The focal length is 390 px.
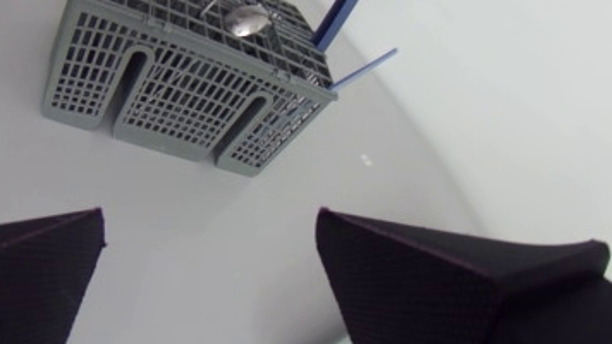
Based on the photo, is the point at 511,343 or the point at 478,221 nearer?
the point at 511,343

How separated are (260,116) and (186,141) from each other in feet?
0.22

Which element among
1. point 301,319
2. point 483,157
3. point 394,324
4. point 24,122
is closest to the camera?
point 394,324

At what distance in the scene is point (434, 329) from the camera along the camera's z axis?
64 millimetres

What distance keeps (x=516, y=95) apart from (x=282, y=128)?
21.30 inches

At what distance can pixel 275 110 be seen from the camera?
0.32 meters

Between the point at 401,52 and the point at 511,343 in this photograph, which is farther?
the point at 401,52

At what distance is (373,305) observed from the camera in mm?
83

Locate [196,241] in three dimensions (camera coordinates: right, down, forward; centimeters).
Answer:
(-8.3, 5.6, 29.5)

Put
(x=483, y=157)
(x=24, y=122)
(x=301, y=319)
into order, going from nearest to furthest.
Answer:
(x=24, y=122), (x=301, y=319), (x=483, y=157)

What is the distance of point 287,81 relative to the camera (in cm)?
29.4

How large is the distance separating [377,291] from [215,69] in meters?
0.23

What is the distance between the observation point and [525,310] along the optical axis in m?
0.04

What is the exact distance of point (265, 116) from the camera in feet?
1.05

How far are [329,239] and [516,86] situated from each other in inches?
27.77

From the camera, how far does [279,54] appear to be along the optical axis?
0.30 metres

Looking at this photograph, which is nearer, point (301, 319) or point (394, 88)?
point (301, 319)

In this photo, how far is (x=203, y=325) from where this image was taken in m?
0.26

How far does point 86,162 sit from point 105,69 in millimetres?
75

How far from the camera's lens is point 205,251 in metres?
0.29

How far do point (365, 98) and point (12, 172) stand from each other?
59.8 cm

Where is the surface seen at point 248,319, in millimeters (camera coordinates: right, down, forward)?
(-39, 114, 284)

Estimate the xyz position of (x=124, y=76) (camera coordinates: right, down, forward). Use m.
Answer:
(-0.141, -0.074, 0.277)
